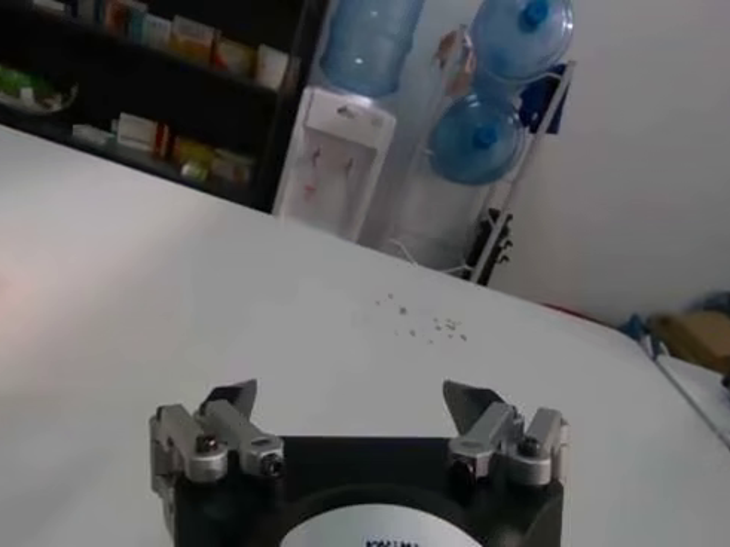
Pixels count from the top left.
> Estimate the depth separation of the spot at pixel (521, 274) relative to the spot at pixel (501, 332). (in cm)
146.9 cm more distance.
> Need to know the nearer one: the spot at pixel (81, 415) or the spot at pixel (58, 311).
The spot at pixel (81, 415) is nearer the lens.
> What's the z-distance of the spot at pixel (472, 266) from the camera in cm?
It's roughly 187.6 cm from the lens.
